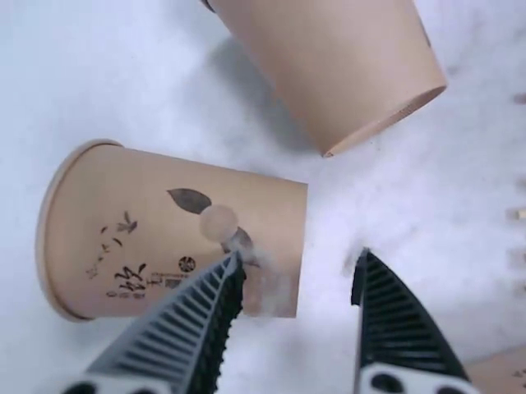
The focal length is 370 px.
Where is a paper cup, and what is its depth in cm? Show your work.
Pixel: (132, 222)
Edge pixels: (38, 226), (302, 247)
Size in the image = √((302 − 38)² + (247 − 226)²) = 265 px
Physical size ≈ 9.4 cm
Depth = focal length × physical size / size in the image = 370 × 9.4 / 265 = 13.1 cm
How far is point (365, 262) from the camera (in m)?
0.12
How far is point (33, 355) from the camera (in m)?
0.19
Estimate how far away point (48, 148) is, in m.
0.20
